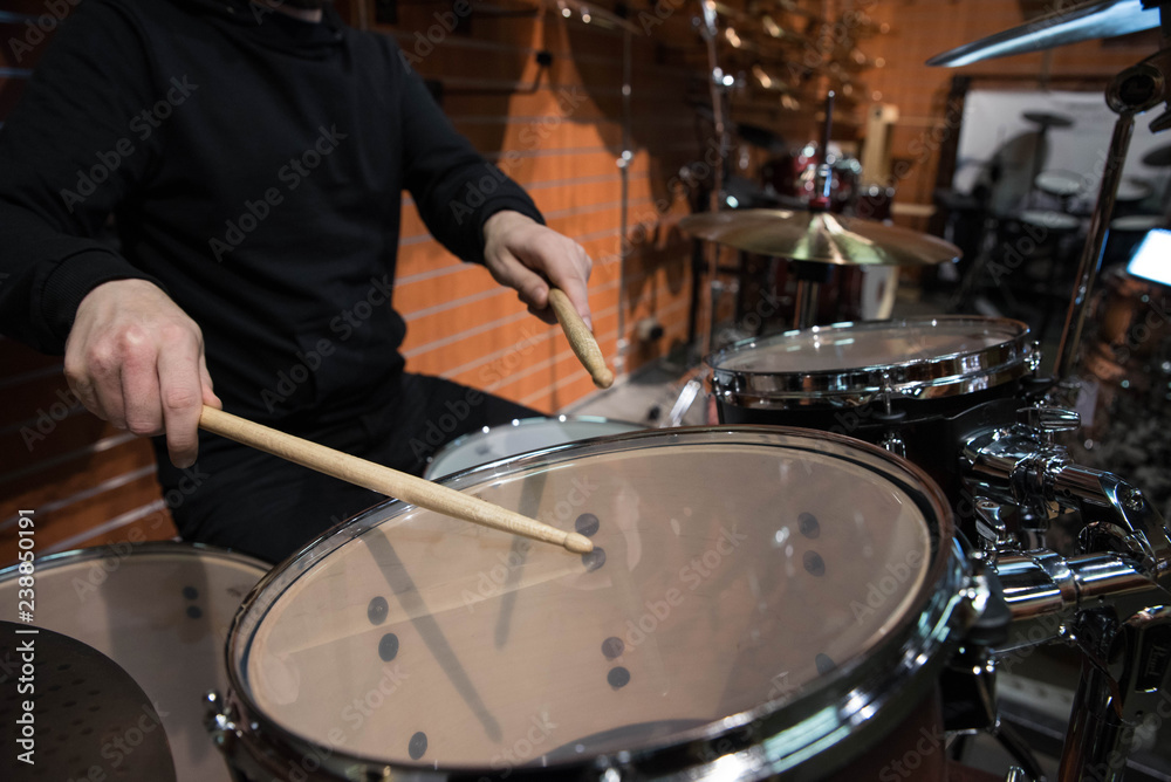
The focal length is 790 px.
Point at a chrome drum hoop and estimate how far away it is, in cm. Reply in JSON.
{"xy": [875, 374], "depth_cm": 62.3}
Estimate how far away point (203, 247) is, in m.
0.775
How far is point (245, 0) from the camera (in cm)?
78.2
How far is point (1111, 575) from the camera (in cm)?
49.7
